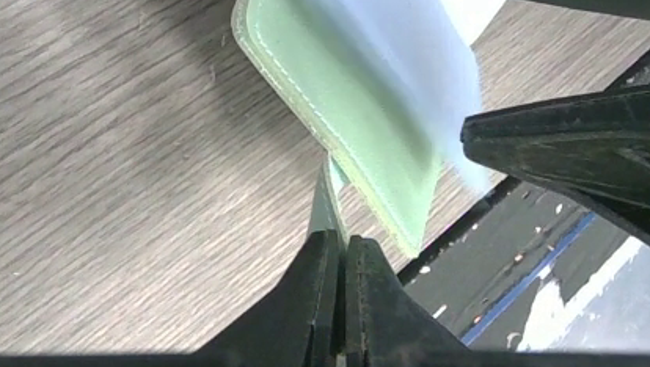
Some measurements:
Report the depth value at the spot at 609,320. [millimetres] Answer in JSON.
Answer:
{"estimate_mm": 427}
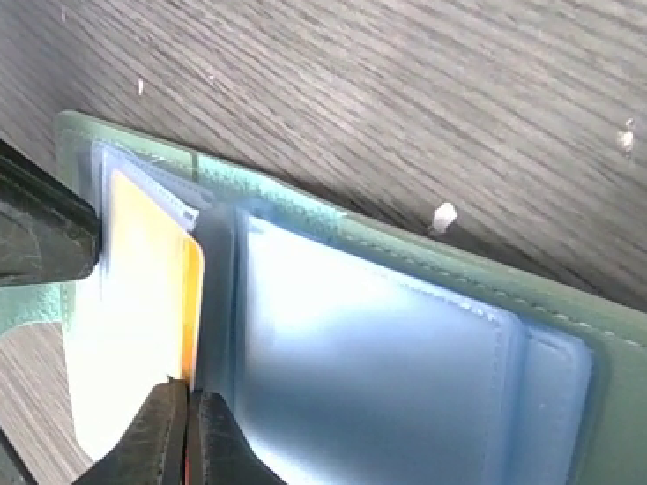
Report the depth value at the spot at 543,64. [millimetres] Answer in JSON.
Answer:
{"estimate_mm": 107}
